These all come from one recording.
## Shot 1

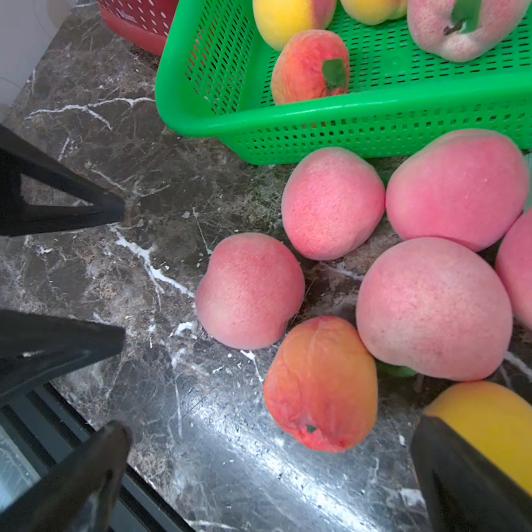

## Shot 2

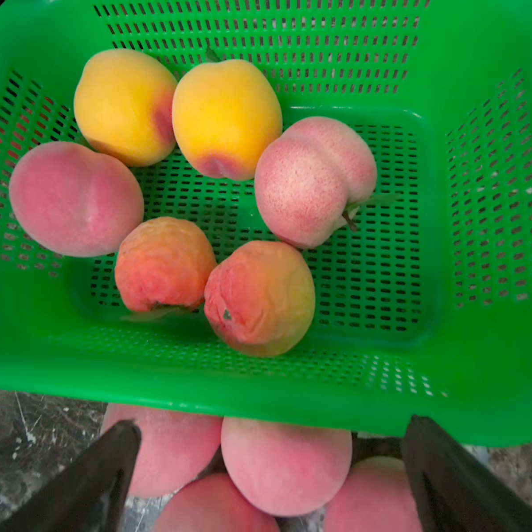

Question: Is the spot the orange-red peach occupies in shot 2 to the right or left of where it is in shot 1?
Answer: Left

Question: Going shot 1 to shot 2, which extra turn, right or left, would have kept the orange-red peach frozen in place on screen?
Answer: Left

